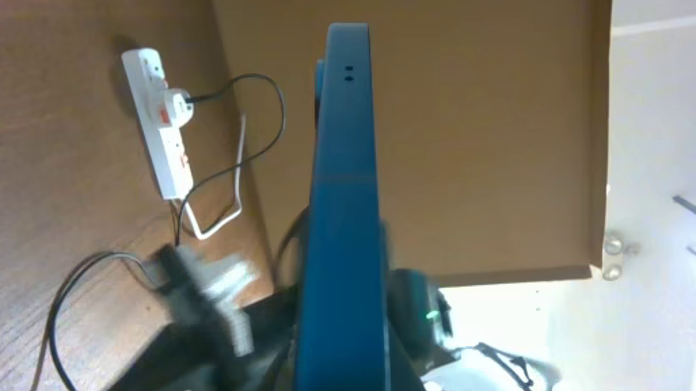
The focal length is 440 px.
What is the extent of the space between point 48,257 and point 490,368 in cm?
42.1

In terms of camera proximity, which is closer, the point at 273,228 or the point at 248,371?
the point at 248,371

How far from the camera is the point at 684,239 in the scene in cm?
267.0

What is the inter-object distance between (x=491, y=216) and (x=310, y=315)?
99.0 cm

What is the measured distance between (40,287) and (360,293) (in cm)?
42.6

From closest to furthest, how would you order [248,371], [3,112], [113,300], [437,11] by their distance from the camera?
[248,371], [3,112], [113,300], [437,11]

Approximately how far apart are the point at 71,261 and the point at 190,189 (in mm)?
280

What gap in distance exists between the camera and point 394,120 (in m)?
0.944

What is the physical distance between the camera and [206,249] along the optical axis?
0.739 metres

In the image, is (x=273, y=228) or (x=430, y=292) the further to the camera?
(x=273, y=228)

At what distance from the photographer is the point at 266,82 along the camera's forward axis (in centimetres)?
95.0

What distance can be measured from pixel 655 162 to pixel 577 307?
105.5cm

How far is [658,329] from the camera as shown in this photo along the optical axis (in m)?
2.901

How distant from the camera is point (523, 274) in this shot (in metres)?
1.043

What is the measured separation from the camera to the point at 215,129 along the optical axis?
0.828 m

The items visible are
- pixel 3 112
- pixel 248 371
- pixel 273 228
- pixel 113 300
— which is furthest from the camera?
pixel 273 228

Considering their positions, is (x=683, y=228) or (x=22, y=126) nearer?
(x=22, y=126)

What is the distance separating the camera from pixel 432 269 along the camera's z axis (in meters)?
1.059

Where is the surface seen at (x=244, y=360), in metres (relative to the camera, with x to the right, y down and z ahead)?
(-0.070, 0.111, 0.302)

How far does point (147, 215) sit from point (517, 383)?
1.568 ft

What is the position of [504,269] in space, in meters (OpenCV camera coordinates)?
(0.370, 0.175, 1.046)

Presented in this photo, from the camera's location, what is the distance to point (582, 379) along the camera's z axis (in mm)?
3099

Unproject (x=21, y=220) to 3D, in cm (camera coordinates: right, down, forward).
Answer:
(-28.2, 2.1, 38.1)
